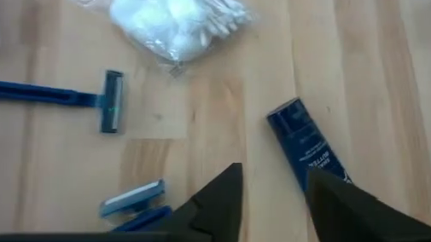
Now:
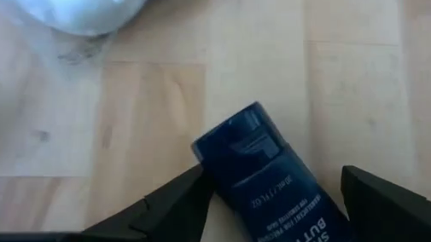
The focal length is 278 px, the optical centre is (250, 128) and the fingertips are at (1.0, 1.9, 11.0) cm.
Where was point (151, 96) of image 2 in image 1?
[215, 95]
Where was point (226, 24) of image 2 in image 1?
[252, 55]
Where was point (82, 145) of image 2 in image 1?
[180, 122]
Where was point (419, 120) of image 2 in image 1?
[351, 107]
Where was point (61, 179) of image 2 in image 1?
[171, 140]
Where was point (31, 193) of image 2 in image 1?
[155, 149]
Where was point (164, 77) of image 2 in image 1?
[221, 85]
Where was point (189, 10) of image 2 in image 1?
[230, 47]
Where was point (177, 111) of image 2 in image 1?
[230, 103]
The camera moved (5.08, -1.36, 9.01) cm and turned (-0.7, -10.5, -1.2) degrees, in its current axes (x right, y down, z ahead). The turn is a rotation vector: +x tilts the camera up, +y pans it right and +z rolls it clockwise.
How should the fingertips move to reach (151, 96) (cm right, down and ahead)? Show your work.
Same point in image 1: (215, 95)
Lens distortion: small
Without the rotation = (215, 95) rotated by (0.7, 10.5, 1.2) degrees = (267, 92)
Disparity in x = 267 - 151 = 116 px
Pixels from centre = 267 - 250 = 17 px
Depth = (focal length × move right - pixels from centre × move ahead) / disparity = (278 × 5.08 - 17 × 9.01) / 116 = (1412.24 - 153.17) / 116 = 1259.07 / 116 = 10.9 cm
Right of the camera = (x - centre x) × depth / focal length = (151 - 250) × 10.9 / 278 = -3.9 cm
Down from the camera = (y - centre y) × depth / focal length = (96 - 128) × 10.9 / 278 = -1.3 cm
Offset = (right, down, depth) - fingertips = (-3.9, -1.3, 10.9) - (1.0, 1.9, 11.0) = (-4.9, -3.2, -0.1) cm
Between the fingers? no
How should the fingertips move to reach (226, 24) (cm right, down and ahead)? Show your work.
Same point in image 1: (252, 55)
Lens distortion: small
Without the rotation = (252, 55) rotated by (0.7, 10.5, 1.2) degrees = (305, 51)
Disparity in x = 305 - 226 = 79 px
Pixels from centre = 305 - 250 = 55 px
Depth = (focal length × move right - pixels from centre × move ahead) / disparity = (278 × 5.08 - 55 × 9.01) / 79 = (1412.24 - 495.55) / 79 = 916.69 / 79 = 11.6 cm
Right of the camera = (x - centre x) × depth / focal length = (226 - 250) × 11.6 / 278 = -1.0 cm
Down from the camera = (y - centre y) × depth / focal length = (24 - 128) × 11.6 / 278 = -4.3 cm
Offset = (right, down, depth) - fingertips = (-1.0, -4.3, 11.6) - (1.0, 1.9, 11.0) = (-2.0, -6.2, 0.6) cm
Between the fingers? no
